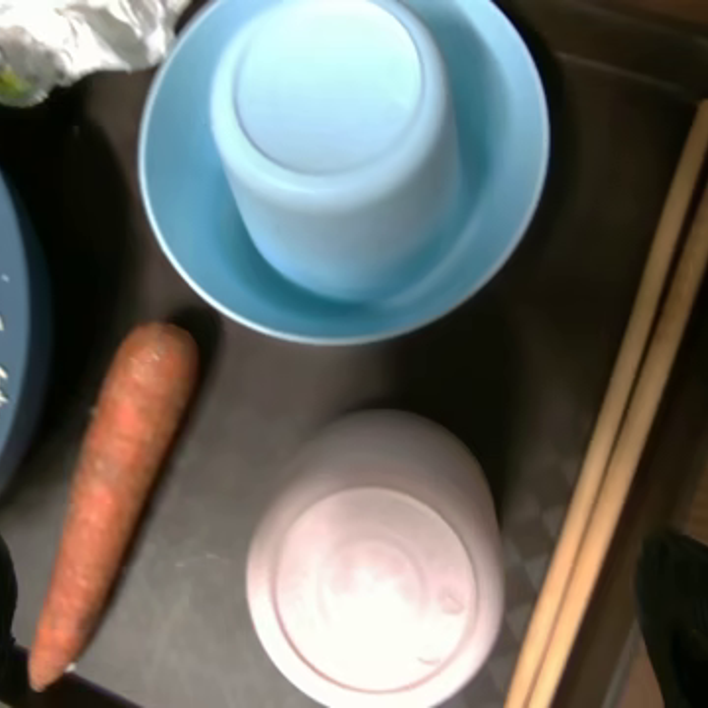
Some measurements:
Question: Does the light-blue bowl located at (496, 81) lie left or right of the jaws?
Answer: right

Question: find the forward offset of the cup located at (329, 91) from the fingertips along the gripper's pointing direction
Answer: 8.6 cm

Question: Teleop check — nudging the hand 20 cm forward, would it still be short of the light-blue bowl located at (496, 81)? Reply YES or NO.
Answer: NO

Question: Please tell me if, in the camera image, the end effector must shift up or down to be aimed at the cup located at (329, 91).
Answer: up

Question: How far to the side of the end effector does the cup located at (329, 91) lie?
Answer: right 0.4 cm

